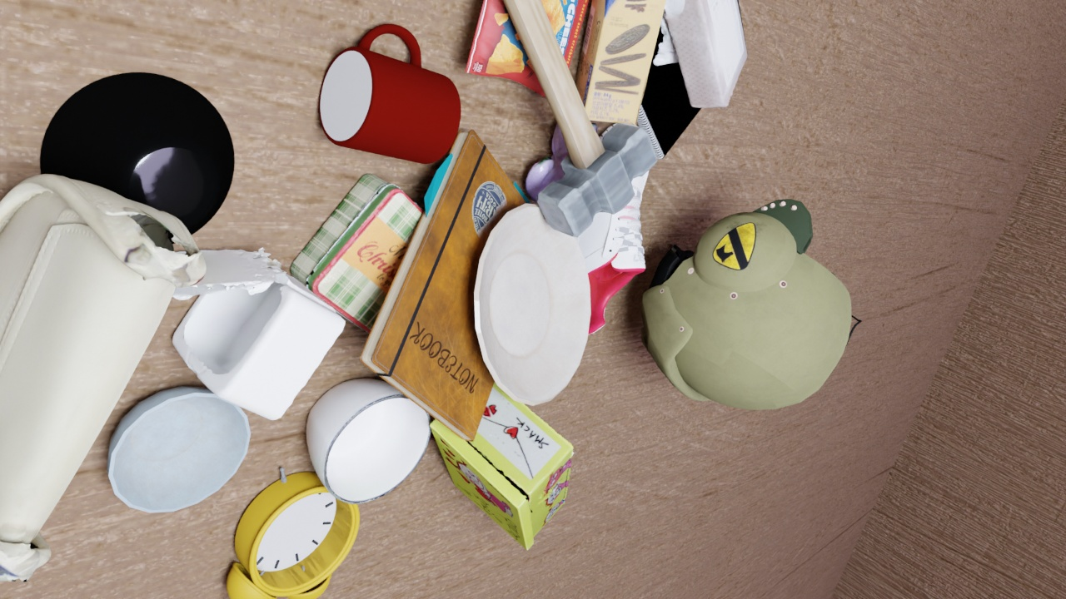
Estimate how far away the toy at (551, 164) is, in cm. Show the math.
Edges: (564, 138), (529, 197)
Real span ≈ 6.9 cm
Apparent span = √((564 − 529)² + (197 − 138)²) = 69 px
Focal length ≈ 760 px
Depth = focal length × real span ÷ apparent span = 760 × 6.9 ÷ 69 = 76.0 cm
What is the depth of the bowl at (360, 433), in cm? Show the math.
Edges: (367, 378), (367, 501)
Real span ≈ 11.6 cm
Apparent span = 501 − 378 = 123 px
Depth = focal length × real span ÷ apparent span = 760 × 11.6 ÷ 123 = 71.7 cm
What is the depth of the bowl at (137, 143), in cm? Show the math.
Edges: (55, 112), (231, 183)
Real span ≈ 12.5 cm
Apparent span = √((231 − 55)² + (183 − 112)²) = 190 px
Depth = focal length × real span ÷ apparent span = 760 × 12.5 ÷ 190 = 50.0 cm
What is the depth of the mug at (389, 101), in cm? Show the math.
Edges: (318, 99), (460, 99)
Real span ≈ 11.0 cm
Apparent span = 460 − 318 = 142 px
Depth = focal length × real span ÷ apparent span = 760 × 11.0 ÷ 142 = 58.9 cm
